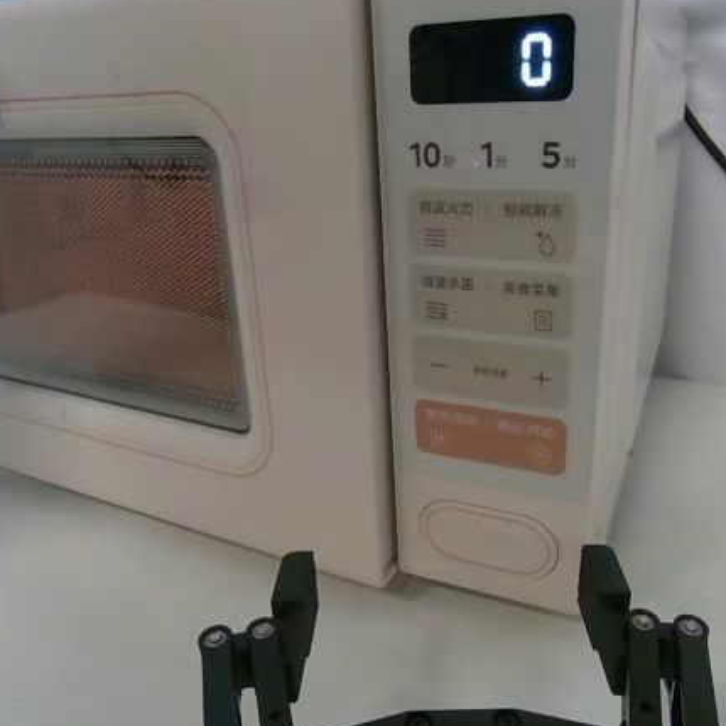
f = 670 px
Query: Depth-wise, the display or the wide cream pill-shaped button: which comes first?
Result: display
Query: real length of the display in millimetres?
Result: 51
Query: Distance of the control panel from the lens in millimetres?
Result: 226
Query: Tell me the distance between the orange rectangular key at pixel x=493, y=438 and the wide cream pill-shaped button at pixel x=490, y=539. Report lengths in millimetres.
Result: 46
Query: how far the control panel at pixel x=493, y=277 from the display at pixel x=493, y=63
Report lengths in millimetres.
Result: 68
